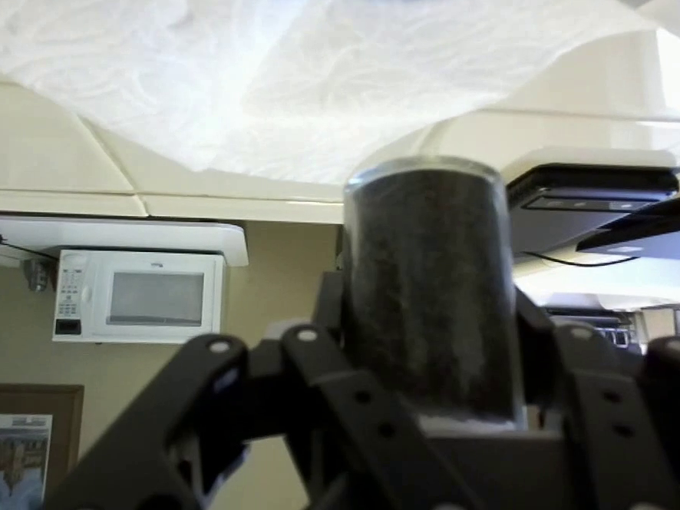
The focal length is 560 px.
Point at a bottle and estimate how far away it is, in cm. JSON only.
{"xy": [434, 280], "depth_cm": 12.7}
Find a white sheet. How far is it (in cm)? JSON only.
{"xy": [159, 57], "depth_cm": 17.1}
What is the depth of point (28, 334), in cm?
200.1
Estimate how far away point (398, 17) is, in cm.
15.1
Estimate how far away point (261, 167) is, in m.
0.284
